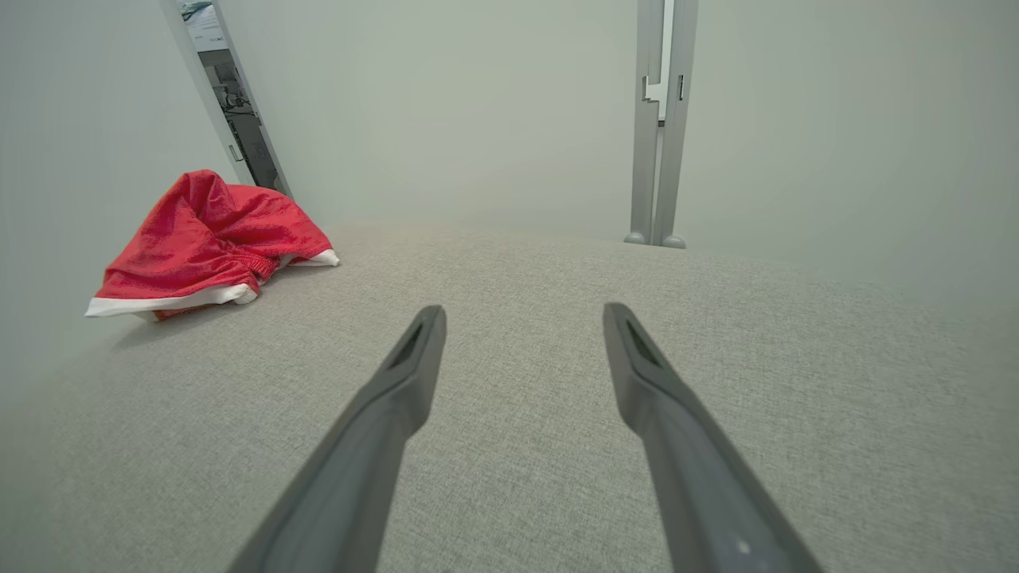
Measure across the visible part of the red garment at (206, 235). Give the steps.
Real size ~ 13.7 cm
Endpoints: (201, 170), (213, 303)
Apparent size = sqrt((213 - 201)**2 + (303 - 170)**2) = 134 px
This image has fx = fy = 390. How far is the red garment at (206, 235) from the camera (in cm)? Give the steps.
Distance = focal length * real size / apparent size = 390 * 13.7 / 134 = 39.9 cm
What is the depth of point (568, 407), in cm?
23.7
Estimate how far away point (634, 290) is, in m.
0.334
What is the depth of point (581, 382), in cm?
25.1
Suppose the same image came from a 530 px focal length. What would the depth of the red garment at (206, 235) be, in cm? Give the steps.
Distance = focal length * real size / apparent size = 530 * 13.7 / 134 = 54.2 cm
